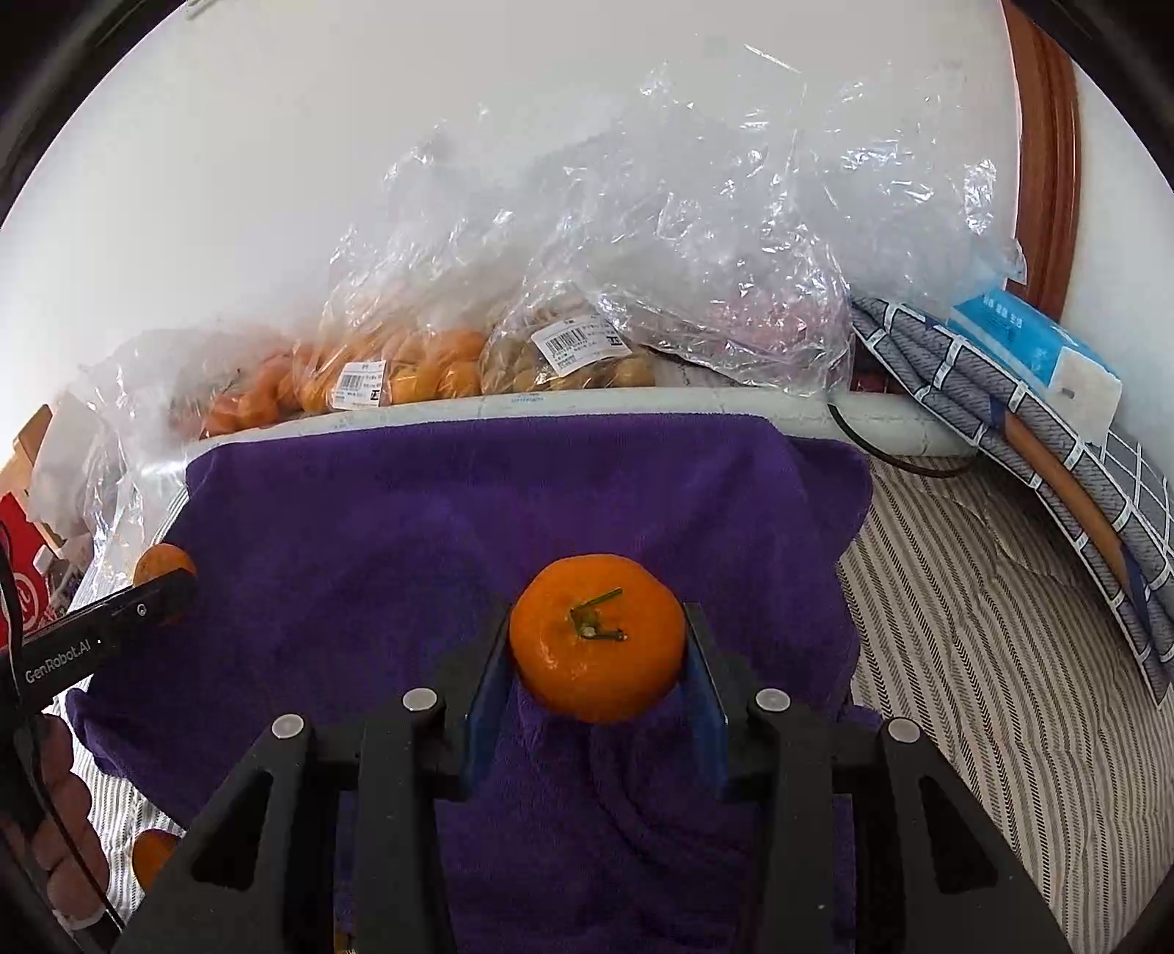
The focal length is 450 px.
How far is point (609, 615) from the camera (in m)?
0.097
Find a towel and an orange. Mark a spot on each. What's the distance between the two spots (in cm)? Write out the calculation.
Towel: at (348, 555), depth ≈ 19.4 cm
Orange: at (596, 630), depth ≈ 9.3 cm
Offset in the image plane ≈ 11.9 cm
Depth offset = 19.4 − 9.3 = 10.1 cm
Straight-line distance = √(offset in the image plane² + depth offset²) = √(11.9² + 10.1²) = 15.6 cm
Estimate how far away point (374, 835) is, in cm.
4.2
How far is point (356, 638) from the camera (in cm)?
16.2
